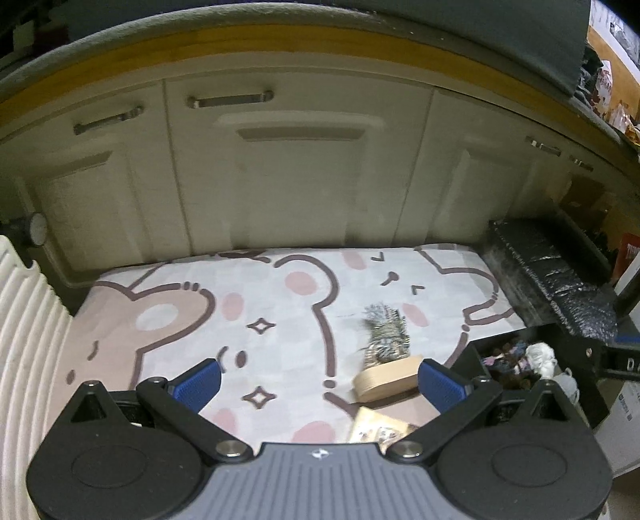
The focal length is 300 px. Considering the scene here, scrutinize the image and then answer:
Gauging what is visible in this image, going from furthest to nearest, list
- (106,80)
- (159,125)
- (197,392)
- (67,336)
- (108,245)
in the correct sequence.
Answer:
(108,245)
(67,336)
(159,125)
(106,80)
(197,392)

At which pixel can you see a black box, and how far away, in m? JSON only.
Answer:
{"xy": [476, 356], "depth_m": 0.294}

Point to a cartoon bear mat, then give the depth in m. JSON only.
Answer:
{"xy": [280, 304], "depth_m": 0.409}

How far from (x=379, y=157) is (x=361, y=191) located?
6.2cm

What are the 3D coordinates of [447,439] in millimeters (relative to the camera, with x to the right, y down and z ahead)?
(32, 37, 62)

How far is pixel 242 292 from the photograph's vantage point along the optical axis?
1.372 feet

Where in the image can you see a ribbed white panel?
[28, 340]

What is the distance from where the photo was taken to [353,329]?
391mm

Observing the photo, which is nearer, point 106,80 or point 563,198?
point 106,80

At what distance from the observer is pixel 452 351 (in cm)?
37.8

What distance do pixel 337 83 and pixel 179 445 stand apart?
384 mm

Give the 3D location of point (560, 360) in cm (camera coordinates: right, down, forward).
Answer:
(36.7, 10.5, 33.3)

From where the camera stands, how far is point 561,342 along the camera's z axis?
0.33m

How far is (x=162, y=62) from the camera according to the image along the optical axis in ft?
0.71

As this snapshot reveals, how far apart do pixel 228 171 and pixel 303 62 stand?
0.18 metres

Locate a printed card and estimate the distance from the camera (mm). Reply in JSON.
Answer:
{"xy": [375, 428], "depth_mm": 270}

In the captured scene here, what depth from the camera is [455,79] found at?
293mm

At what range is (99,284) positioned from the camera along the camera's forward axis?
40.9 centimetres

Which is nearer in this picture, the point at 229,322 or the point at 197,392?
the point at 197,392

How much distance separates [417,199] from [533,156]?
26.6 centimetres

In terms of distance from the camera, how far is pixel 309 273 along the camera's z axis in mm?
452
